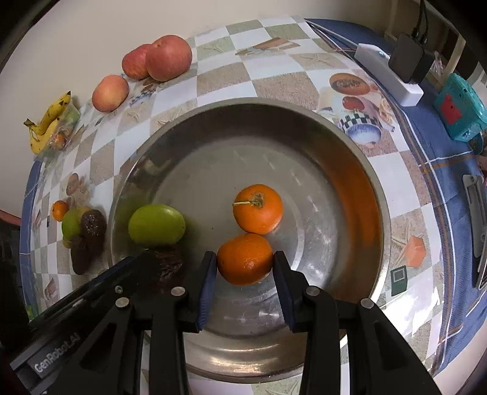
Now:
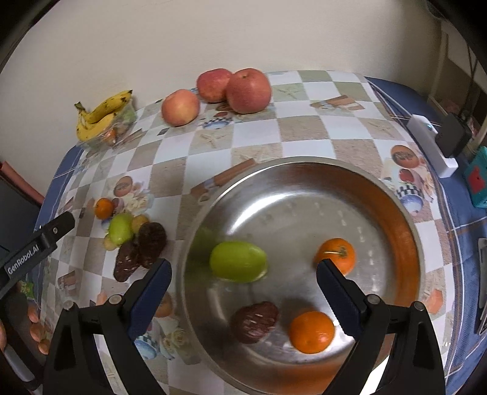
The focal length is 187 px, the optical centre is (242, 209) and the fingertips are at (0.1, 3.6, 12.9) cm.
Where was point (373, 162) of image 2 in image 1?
[306, 93]
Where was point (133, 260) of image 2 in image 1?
[82, 251]
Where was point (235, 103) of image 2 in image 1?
[153, 72]
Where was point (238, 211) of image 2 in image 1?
[156, 177]
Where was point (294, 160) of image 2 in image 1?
[203, 109]
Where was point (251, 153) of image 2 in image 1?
[168, 116]
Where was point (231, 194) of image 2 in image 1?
[143, 161]
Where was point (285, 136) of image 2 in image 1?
[202, 89]
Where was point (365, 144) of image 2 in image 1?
[295, 77]
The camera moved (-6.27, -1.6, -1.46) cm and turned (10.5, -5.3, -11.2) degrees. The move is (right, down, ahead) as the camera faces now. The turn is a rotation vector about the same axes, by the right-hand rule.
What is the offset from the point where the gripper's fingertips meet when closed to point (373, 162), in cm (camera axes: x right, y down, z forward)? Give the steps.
Same point in image 1: (306, 93)
Lens distortion: too large to triangulate
Depth ≈ 19.1 cm
Right of the camera ≈ 16.9 cm
Down from the camera ≈ -6.0 cm
From the fingertips = (right, down, depth) − fingertips = (16.9, -6.0, 19.1) − (0.1, 3.6, 12.9) = (16.8, -9.6, 6.2) cm
Between the fingers? no
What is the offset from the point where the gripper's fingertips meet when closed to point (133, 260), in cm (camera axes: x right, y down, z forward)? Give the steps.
Same point in image 1: (82, 251)
Lens distortion: too large to triangulate
Depth ≈ 18.8 cm
Right of the camera ≈ -12.9 cm
Down from the camera ≈ 6.1 cm
From the fingertips = (right, down, depth) − fingertips = (-12.9, 6.1, 18.8) − (0.1, 3.6, 12.9) = (-13.0, 2.5, 5.9) cm
Between the fingers? no
